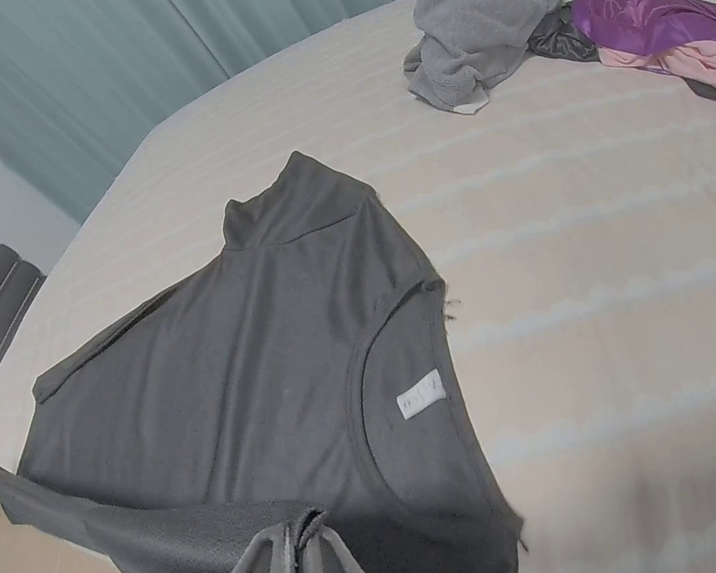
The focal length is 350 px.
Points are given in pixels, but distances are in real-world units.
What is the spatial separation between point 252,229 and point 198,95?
1.56 meters

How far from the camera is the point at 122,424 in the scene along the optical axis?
0.30m

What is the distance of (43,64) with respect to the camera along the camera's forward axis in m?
1.25

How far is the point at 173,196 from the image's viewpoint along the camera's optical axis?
629 mm

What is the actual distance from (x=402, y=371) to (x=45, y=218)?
275.1 centimetres

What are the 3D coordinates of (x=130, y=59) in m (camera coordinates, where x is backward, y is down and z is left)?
(-1.344, -1.153, 1.017)

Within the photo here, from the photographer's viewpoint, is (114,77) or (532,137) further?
(114,77)

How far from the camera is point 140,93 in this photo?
4.897 feet

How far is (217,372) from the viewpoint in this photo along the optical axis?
292 mm

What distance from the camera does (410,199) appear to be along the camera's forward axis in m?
0.34

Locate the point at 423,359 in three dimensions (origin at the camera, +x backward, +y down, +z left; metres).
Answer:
(-0.236, 0.048, -0.045)

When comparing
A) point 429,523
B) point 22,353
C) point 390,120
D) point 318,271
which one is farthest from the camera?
point 22,353

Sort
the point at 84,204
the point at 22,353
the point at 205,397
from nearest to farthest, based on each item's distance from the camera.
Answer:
the point at 205,397
the point at 22,353
the point at 84,204

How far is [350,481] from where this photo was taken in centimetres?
19.5

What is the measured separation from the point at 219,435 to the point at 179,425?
54 millimetres

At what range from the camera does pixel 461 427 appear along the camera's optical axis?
0.654 feet

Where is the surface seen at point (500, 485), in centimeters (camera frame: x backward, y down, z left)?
(-17.3, 10.5, -8.3)

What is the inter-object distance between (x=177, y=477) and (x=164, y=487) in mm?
18

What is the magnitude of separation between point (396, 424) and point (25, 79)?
2.44 m

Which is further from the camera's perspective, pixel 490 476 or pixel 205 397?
pixel 205 397

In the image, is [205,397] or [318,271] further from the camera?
[318,271]

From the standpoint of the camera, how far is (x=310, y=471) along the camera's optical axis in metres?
0.21

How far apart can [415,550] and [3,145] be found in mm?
2875
